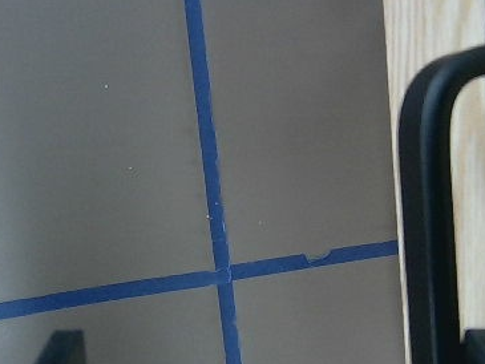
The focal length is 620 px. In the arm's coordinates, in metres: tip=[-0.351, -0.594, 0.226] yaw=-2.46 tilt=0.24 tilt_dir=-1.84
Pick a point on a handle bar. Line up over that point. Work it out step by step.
Handle bar: pixel (428, 280)
Where the gripper would land: (183, 237)
Gap right in the picture ≈ 0.030 m
Gap up in the picture ≈ 0.021 m (measured parallel to the ground, though from here the point appears below the landing spot)
Picture right, in the arm's axes = (cos(yaw), sin(yaw)) = (cos(-2.46), sin(-2.46)) = (-0.777, -0.630)
Picture up, in the arm's axes = (-sin(yaw), cos(yaw)) = (0.630, -0.777)
Move = gap right × picture right + gap up × picture up = 0.030 × (-0.777, -0.630) + 0.021 × (0.630, -0.777) = (-0.010, -0.035) m
Goal = tip + move = (-0.351, -0.594) + (-0.010, -0.035) = (-0.361, -0.629) m
Distance to move = √((-0.010)² + (-0.035)²) = 0.036 m
Lined up before moving (within 0.02 m)? 0.036 ≥ 0.02, so no
